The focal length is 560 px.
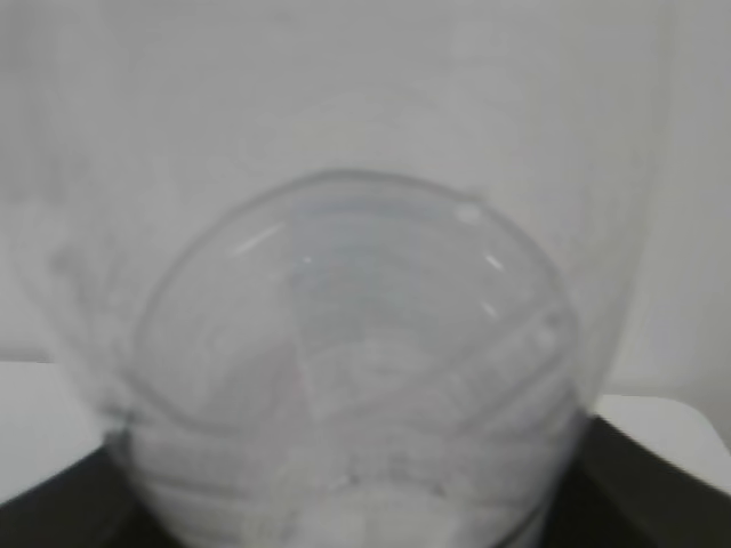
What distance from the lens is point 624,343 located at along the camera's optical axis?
1.627ft

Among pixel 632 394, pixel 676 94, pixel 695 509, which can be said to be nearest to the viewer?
pixel 695 509

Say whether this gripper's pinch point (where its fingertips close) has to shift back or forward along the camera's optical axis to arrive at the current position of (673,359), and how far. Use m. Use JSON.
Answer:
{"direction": "forward", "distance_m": 0.375}

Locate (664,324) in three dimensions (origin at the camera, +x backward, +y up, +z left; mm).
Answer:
(-482, -61, -253)

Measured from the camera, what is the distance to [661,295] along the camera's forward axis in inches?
18.51

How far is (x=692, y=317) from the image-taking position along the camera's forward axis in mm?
475

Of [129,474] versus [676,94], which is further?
[676,94]

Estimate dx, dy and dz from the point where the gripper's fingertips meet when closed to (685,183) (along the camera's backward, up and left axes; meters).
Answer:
(-0.306, 0.079, -0.241)

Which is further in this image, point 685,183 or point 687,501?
point 685,183

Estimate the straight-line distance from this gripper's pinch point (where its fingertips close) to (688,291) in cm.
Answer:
43.5

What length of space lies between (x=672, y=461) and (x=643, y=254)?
15.9cm

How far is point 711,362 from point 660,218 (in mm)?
149

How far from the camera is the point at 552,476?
0.269 feet

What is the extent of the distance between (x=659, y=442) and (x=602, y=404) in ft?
0.175

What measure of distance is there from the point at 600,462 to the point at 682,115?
0.405 meters

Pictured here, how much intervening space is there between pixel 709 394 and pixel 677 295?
111 mm

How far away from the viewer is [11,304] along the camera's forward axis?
55.0 centimetres

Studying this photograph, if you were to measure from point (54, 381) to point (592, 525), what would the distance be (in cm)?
57.1

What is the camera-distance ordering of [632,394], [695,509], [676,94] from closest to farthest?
[695,509], [676,94], [632,394]

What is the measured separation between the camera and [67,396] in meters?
0.510

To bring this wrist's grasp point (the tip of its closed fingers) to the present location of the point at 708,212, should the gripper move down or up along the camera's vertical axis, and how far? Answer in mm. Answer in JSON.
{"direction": "up", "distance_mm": 57}

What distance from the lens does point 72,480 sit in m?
0.073

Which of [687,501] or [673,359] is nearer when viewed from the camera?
[687,501]

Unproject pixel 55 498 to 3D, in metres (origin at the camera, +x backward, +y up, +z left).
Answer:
(-0.069, -0.030, 0.038)

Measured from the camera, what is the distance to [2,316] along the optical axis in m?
0.559

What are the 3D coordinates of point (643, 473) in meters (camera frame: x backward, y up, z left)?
(-0.074, -0.029, -0.036)

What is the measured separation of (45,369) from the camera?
1.798 feet
